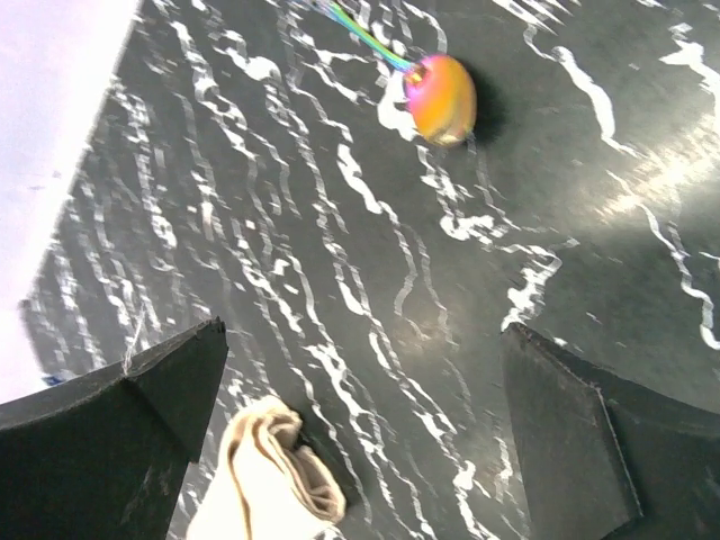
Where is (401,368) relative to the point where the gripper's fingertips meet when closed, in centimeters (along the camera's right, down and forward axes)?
(2.8, 4.7, 17.6)

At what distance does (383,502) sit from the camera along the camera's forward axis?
0.356 m

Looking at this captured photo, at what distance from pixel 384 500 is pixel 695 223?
27.6 centimetres

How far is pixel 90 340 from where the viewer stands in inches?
27.57

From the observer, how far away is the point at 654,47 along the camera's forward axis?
0.660 ft

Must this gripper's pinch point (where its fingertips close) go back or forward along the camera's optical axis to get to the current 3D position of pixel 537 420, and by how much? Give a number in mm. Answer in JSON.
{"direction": "back", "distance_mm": 39}

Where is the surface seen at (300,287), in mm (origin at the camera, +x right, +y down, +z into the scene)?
(-45, 14, 380)

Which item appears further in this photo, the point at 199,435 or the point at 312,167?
the point at 312,167

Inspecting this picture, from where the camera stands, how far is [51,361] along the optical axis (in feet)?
2.758

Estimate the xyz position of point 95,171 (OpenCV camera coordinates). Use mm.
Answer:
(-318, -118, 602)

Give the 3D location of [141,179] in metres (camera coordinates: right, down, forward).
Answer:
(-0.231, -0.096, 0.528)

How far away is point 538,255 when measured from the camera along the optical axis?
0.250m

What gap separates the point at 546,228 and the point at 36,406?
0.736 feet

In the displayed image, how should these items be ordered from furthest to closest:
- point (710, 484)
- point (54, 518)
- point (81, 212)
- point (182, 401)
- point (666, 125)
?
point (81, 212) > point (666, 125) > point (182, 401) > point (54, 518) > point (710, 484)

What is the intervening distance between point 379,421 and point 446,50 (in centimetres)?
24.4

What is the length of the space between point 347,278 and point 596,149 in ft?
0.599

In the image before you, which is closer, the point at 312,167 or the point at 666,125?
the point at 666,125

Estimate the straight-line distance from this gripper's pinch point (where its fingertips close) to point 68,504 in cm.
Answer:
8.7

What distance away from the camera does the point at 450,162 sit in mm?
276

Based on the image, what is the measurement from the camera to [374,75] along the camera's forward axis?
303mm

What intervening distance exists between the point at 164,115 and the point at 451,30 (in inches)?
12.50

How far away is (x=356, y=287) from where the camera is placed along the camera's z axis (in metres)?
0.341

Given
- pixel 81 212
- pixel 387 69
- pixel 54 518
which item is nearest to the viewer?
pixel 54 518

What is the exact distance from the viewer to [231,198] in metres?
0.424

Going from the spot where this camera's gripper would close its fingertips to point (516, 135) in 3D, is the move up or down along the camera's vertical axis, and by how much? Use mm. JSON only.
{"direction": "up", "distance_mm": 88}

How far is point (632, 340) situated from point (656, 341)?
1.0 cm

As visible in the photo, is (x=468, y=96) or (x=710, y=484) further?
(x=468, y=96)
